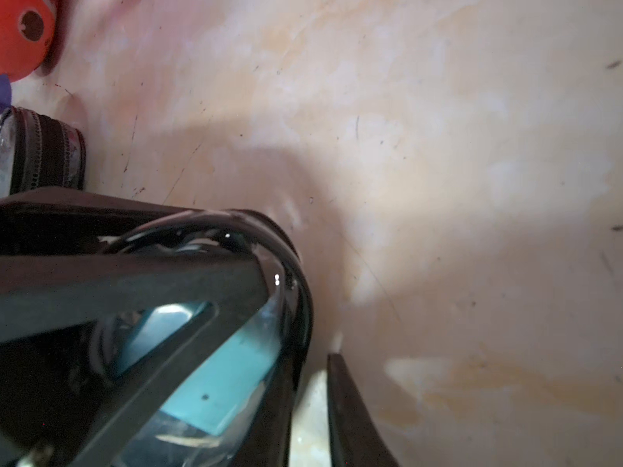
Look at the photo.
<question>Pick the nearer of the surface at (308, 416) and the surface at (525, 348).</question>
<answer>surface at (525, 348)</answer>
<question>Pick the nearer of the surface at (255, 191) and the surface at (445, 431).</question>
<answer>surface at (445, 431)</answer>
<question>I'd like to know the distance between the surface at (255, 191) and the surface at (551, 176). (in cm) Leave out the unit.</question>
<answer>10.7</answer>
